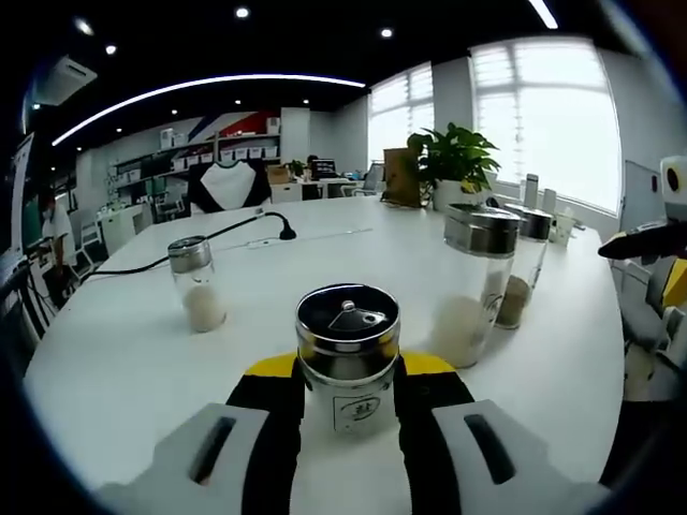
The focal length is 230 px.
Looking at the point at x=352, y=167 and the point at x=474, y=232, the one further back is the point at x=352, y=167.
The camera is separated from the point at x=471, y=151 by 65 cm.
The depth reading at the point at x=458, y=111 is 211 cm.
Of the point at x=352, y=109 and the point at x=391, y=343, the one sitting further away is the point at x=352, y=109.
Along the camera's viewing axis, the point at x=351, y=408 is 9 cm out.
